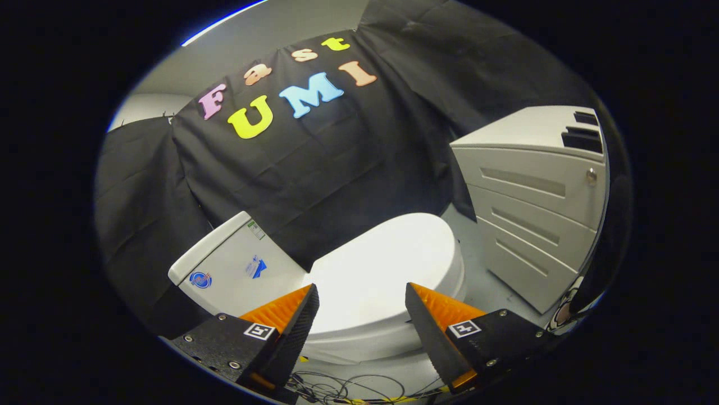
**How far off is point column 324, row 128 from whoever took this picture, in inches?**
38 in.

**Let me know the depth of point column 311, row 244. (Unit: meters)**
1.08 m.

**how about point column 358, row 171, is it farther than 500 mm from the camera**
Yes.

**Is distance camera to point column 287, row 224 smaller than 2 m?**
Yes.

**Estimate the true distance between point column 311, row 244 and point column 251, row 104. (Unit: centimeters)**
120 cm.

